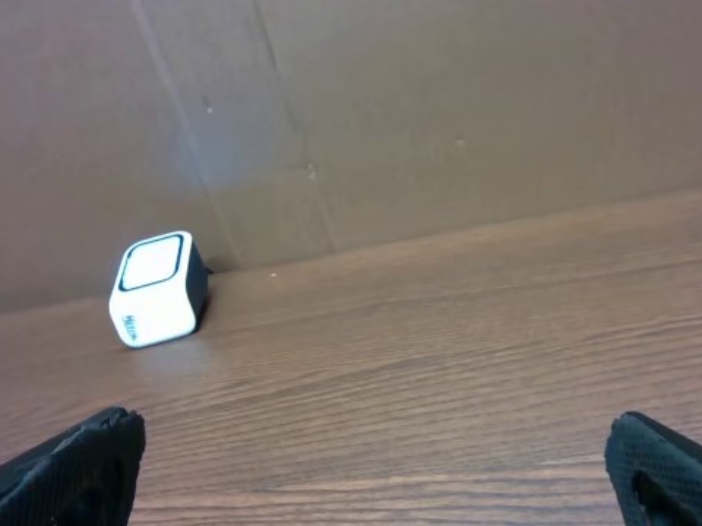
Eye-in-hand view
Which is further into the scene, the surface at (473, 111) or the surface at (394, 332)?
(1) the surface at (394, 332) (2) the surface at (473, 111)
(2) the surface at (473, 111)
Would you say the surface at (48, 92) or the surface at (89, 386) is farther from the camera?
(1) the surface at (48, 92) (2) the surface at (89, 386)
(1) the surface at (48, 92)
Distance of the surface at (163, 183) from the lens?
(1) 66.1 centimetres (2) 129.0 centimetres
(1) 66.1 centimetres
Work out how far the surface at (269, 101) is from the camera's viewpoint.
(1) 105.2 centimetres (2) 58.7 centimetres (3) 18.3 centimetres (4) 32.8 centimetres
(2) 58.7 centimetres
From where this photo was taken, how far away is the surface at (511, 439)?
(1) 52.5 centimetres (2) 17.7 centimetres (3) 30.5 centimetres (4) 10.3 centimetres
(3) 30.5 centimetres
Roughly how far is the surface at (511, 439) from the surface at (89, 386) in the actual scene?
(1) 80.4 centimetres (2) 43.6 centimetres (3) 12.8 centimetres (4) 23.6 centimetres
(2) 43.6 centimetres
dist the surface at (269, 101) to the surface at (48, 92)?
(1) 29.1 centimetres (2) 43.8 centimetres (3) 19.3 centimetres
(1) 29.1 centimetres
